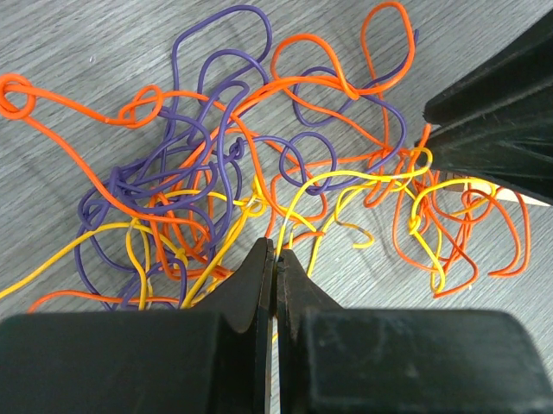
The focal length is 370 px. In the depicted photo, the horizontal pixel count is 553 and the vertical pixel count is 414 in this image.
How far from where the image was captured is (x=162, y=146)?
15.7 centimetres

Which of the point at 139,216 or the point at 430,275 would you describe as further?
the point at 430,275

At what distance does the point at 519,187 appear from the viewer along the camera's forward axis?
15.0 centimetres

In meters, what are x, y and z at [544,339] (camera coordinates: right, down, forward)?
(0.194, 0.096, 0.264)

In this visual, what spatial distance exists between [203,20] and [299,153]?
2.84 inches

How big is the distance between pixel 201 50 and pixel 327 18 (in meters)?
0.064

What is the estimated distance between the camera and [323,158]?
18.9cm

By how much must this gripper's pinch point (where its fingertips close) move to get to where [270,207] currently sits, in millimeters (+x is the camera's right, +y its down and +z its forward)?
(-2, -18, 31)

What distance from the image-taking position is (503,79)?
5.61 inches

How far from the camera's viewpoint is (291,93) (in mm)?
176

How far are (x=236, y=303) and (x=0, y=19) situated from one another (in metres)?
0.141

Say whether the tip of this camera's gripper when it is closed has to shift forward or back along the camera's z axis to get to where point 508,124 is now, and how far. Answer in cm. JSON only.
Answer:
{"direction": "back", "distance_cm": 2.3}

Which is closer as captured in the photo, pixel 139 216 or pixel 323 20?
pixel 139 216

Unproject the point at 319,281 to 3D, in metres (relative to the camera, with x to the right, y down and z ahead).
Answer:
(0.022, 0.039, 0.196)

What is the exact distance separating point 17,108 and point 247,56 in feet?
0.307

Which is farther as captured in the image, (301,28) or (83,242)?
(301,28)

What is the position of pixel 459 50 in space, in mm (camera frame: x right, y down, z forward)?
(104, -89, 209)

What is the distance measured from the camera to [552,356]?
0.884 feet

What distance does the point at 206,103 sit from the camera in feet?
0.521

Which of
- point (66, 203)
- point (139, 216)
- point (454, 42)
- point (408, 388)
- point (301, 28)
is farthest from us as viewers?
point (454, 42)

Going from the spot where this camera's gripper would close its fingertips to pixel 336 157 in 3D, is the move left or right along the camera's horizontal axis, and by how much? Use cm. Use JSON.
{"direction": "right", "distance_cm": 3.1}

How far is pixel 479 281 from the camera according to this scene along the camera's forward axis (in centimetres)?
23.6

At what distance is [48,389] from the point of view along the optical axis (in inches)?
1.19

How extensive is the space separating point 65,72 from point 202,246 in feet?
0.291

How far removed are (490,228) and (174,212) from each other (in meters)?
0.194

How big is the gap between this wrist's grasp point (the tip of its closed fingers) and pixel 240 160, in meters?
0.050

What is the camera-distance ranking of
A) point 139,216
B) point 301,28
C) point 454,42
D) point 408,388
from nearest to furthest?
1. point 408,388
2. point 139,216
3. point 301,28
4. point 454,42
